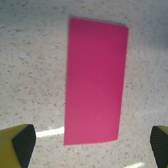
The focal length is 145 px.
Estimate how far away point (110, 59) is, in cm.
23.1
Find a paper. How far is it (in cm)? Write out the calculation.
Pixel: (95, 81)
Edge pixels: (90, 143), (99, 21)
Size in the image = √((99 - 90)² + (143 - 21)²) = 122 px
Physical size ≈ 19.6 cm
Depth = focal length × physical size / size in the image = 145 × 19.6 / 122 = 23.3 cm
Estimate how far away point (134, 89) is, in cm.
25.8
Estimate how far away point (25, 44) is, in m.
0.184
